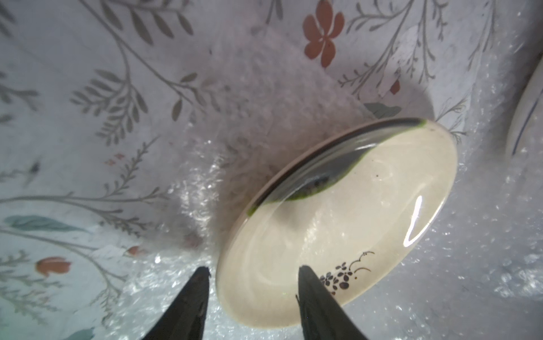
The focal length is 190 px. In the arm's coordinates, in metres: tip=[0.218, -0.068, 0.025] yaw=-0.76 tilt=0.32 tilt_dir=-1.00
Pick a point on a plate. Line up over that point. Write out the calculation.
Plate: at (342, 214)
Going straight down, the gripper lands at: (255, 263)
Error right in the image ≈ 0.054 m
Error up in the image ≈ 0.014 m
Image right, in the arm's axes = (cos(yaw), sin(yaw)) = (cos(-0.76), sin(-0.76)) = (0.725, -0.689)
Image up, in the arm's axes = (-sin(yaw), cos(yaw)) = (0.689, 0.725)
Move = error right · image right + error up · image up = 0.054 · (0.725, -0.689) + 0.014 · (0.689, 0.725) = (0.049, -0.027) m
New position = tip + move = (0.218, -0.068) + (0.049, -0.027) = (0.267, -0.095) m
Distance to move = √(0.049² + (-0.027)²) = 0.056 m
Lined up to begin with (within 0.02 m)? 0.056 ≥ 0.02, so no
